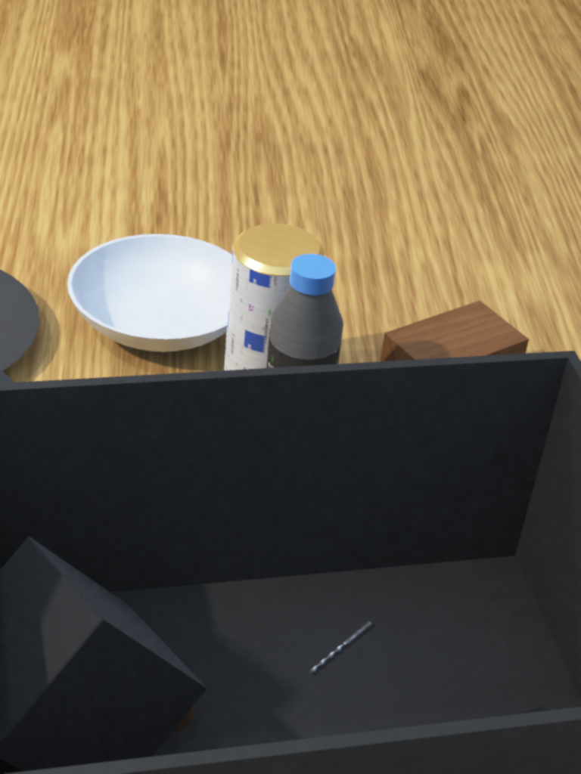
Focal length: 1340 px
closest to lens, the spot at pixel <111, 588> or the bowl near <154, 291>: the spot at pixel <111, 588>
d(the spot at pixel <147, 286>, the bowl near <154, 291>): 0.7cm
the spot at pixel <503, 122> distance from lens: 141.1cm
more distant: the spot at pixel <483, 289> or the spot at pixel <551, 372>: the spot at pixel <483, 289>
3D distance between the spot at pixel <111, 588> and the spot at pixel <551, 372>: 30.3cm
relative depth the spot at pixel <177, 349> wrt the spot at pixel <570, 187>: -29.3cm
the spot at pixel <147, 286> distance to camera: 110.7cm
